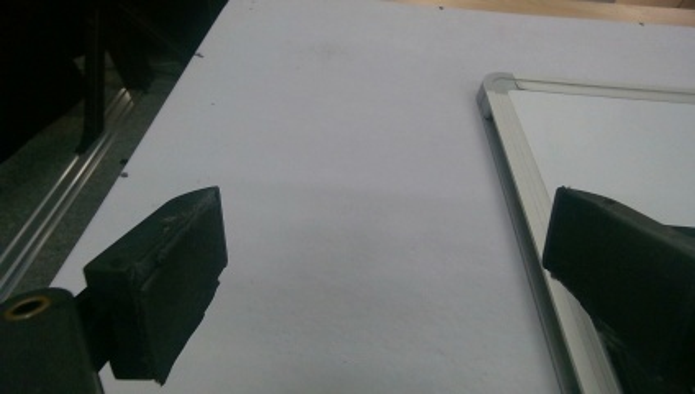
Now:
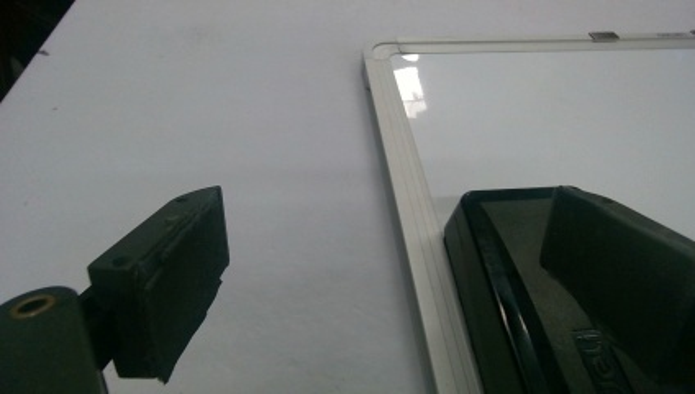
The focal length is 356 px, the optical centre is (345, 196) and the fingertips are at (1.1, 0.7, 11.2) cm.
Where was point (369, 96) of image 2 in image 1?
[491, 125]
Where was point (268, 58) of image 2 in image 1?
[391, 80]
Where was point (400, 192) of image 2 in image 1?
[532, 218]
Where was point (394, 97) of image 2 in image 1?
[516, 129]
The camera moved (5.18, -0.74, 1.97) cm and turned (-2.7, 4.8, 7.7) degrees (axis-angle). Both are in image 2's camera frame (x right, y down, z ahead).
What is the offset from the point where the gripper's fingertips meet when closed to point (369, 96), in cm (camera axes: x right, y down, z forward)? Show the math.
In image 1: (491, 125)
Lens distortion: small
Without the rotation = (491, 125) rotated by (2.7, -4.8, -7.7) degrees = (447, 93)
Parallax in x = 447 - 369 = 78 px
Pixels from centre = 447 - 345 = 102 px
Depth = (focal length × move right - pixels from centre × move ahead) / parallax = (356 × 5.18 - 102 × 1.97) / 78 = (1844.08 - 200.94) / 78 = 1643.14 / 78 = 21.1 cm
Right of the camera = (x - centre x) × depth / focal length = (369 - 345) × 21.1 / 356 = 1.4 cm
Down from the camera = (y - centre y) × depth / focal length = (96 - 196) × 21.1 / 356 = -5.9 cm
From the fingertips = (right, down, depth) - fingertips = (1.4, -5.9, 21.1) - (1.1, 0.7, 11.2) = (0.3, -6.6, 9.9) cm
Between the fingers? no
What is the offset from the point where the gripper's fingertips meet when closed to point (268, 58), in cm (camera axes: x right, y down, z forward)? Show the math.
In image 1: (391, 80)
Lens distortion: small
Without the rotation = (391, 80) rotated by (2.7, -4.8, -7.7) degrees = (344, 59)
Parallax in x = 344 - 268 = 76 px
Pixels from centre = 344 - 345 = -1 px
Depth = (focal length × move right - pixels from centre × move ahead) / parallax = (356 × 5.18 - (-1) × 1.97) / 76 = (1844.08 - (-1.97)) / 76 = 1846.05 / 76 = 24.3 cm
Right of the camera = (x - centre x) × depth / focal length = (268 - 345) × 24.3 / 356 = -5.3 cm
Down from the camera = (y - centre y) × depth / focal length = (58 - 196) × 24.3 / 356 = -9.4 cm
From the fingertips = (right, down, depth) - fingertips = (-5.3, -9.4, 24.3) - (1.1, 0.7, 11.2) = (-6.4, -10.1, 13.1) cm
Between the fingers? no
